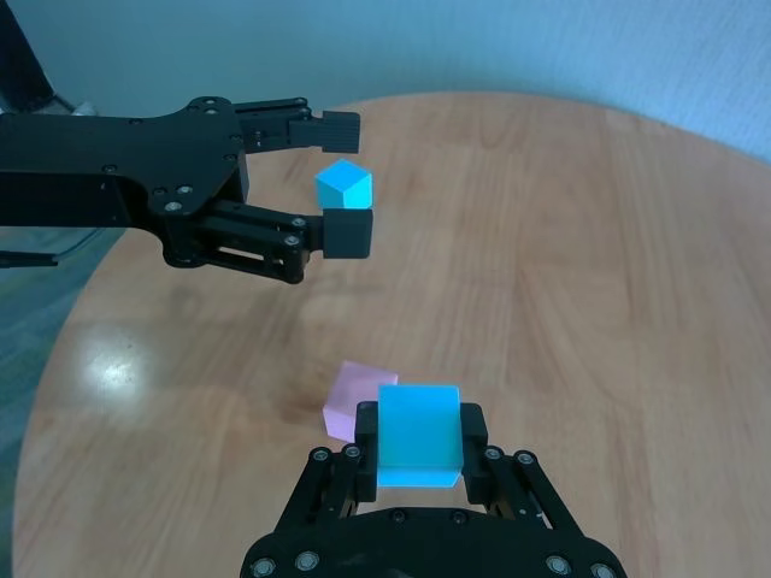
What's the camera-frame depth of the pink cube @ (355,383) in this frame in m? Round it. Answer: Approx. 0.24 meters.
